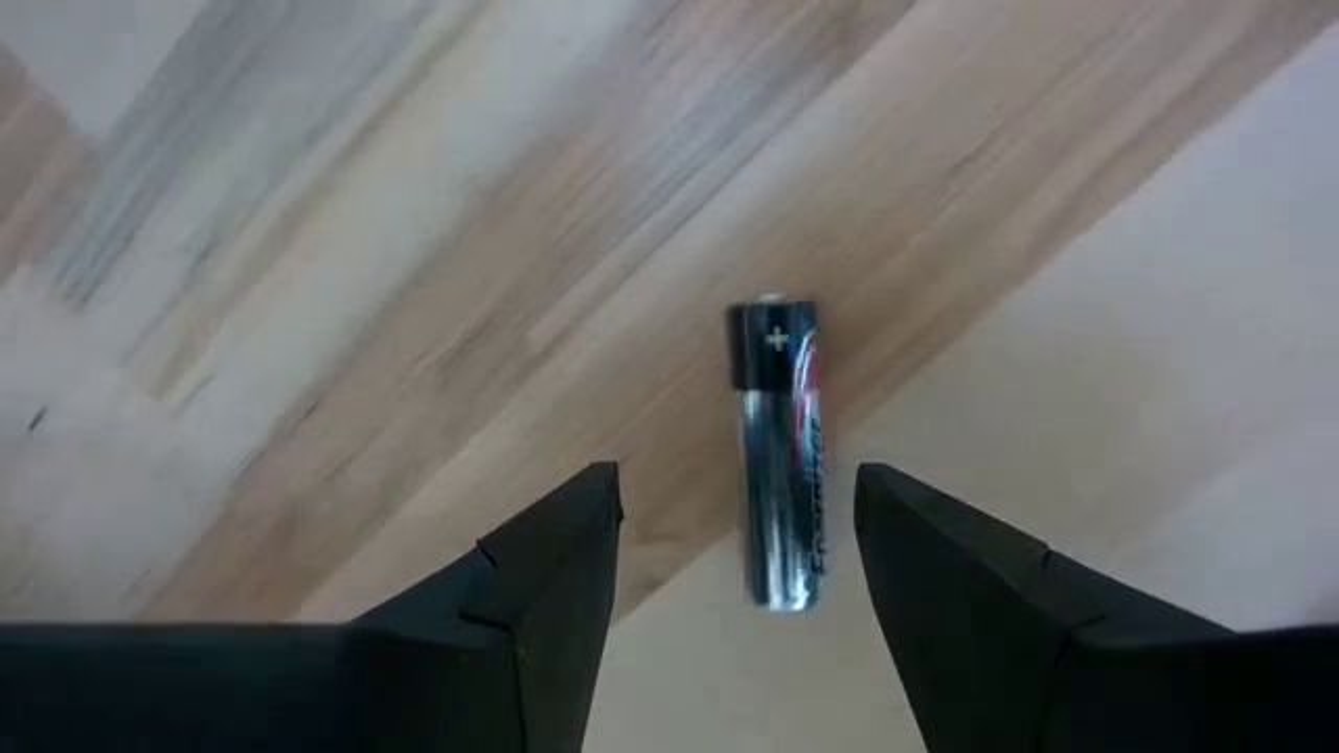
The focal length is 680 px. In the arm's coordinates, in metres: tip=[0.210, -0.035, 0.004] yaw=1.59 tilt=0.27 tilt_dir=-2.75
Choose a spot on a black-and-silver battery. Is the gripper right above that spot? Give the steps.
Black-and-silver battery: at (775, 323)
Going straight down, the gripper lands at: (739, 496)
Error right in the image ~ 0.006 m
Error up in the image ~ 0.029 m
Image right, in the arm's axes = (cos(yaw), sin(yaw)) = (cos(1.59), sin(1.59)) = (-0.019, 1.000)
Image up, in the arm's axes = (-sin(yaw), cos(yaw)) = (-1.000, -0.019)
Move = error right * image right + error up * image up = 0.006 * (-0.019, 1.000) + 0.029 * (-1.000, -0.019) = (-0.029, 0.005) m
New position = tip + move = (0.210, -0.035) + (-0.029, 0.005) = (0.181, -0.030) m
Distance to move = sqrt((-0.029)**2 + 0.005**2) = 0.029 m
Lined up (within 0.02 m)? 0.029 >= 0.02, so no
